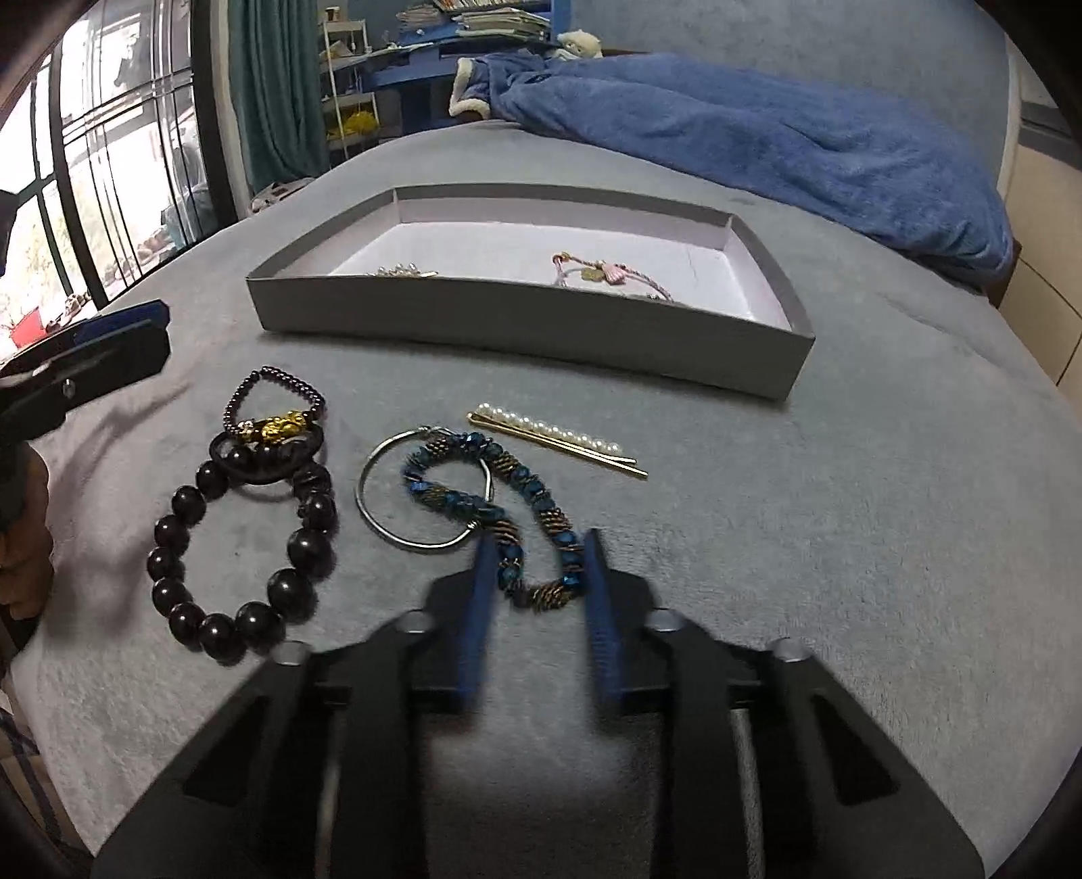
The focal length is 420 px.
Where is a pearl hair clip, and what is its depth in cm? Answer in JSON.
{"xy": [606, 453], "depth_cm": 14.8}
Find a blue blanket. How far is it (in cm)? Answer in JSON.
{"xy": [813, 163], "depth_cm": 57.5}
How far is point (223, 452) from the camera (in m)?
0.143
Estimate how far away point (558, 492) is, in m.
0.138
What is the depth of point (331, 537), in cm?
12.1
